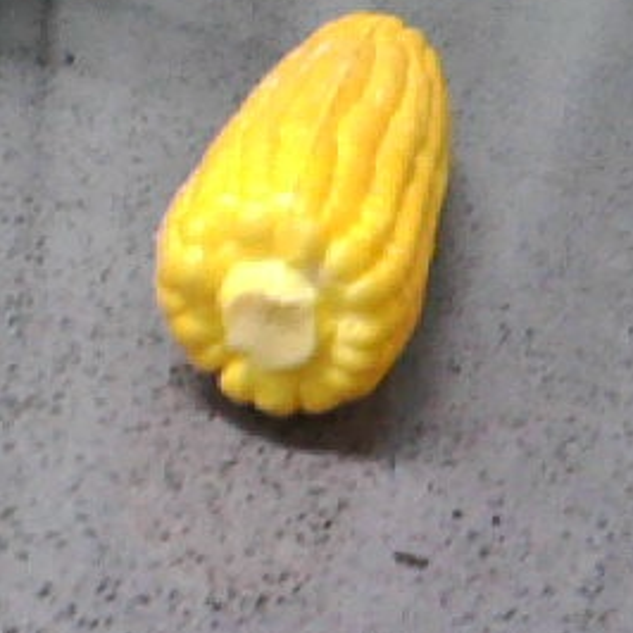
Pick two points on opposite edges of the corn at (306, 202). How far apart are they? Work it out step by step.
True size ≈ 5.0 cm
Opposite edges: (215, 138), (424, 284)
Size in the image = √((424 − 215)² + (284 − 138)²) = 255 px
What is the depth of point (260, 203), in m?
0.200
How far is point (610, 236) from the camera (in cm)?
32.9
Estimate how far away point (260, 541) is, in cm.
19.8
